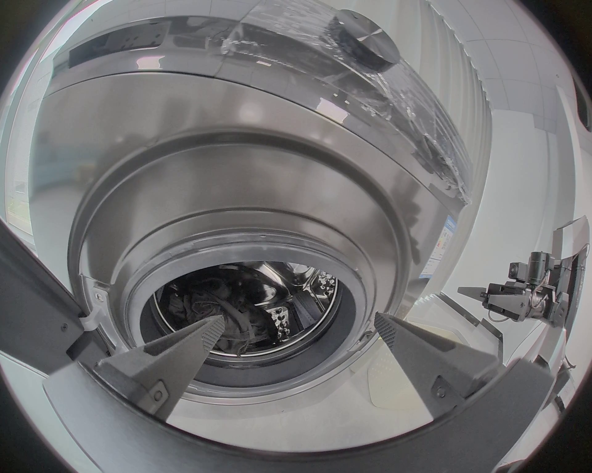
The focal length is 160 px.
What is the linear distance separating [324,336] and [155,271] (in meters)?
0.287

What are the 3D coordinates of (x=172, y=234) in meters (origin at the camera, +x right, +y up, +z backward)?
(-0.087, 0.001, -0.098)

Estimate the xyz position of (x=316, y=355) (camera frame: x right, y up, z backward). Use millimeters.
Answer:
(42, -227, -260)

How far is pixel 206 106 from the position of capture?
0.222 feet

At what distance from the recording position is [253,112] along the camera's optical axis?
0.254 feet

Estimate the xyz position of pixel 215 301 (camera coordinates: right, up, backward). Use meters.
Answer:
(-0.181, -0.149, -0.325)

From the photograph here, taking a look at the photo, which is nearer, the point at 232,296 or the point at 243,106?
the point at 243,106

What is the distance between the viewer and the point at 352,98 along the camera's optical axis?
8.4 cm

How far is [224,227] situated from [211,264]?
0.030 meters

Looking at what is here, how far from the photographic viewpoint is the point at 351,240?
14.5cm

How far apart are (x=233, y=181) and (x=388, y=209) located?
135 millimetres

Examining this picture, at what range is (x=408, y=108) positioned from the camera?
0.307 feet

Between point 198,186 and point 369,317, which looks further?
point 369,317

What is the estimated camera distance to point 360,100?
8.5 centimetres

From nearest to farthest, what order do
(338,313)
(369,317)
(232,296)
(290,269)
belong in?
(369,317) < (338,313) < (232,296) < (290,269)

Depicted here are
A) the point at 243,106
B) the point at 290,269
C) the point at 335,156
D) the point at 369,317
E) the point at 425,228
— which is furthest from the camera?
the point at 290,269

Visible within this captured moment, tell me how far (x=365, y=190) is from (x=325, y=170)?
0.041 metres

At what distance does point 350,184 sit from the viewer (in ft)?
0.385

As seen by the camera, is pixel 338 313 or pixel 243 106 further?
pixel 338 313

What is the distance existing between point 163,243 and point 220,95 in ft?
0.346

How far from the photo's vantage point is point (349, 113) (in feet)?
0.293

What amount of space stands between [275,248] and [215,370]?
296mm

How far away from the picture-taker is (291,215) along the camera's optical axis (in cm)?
11.8
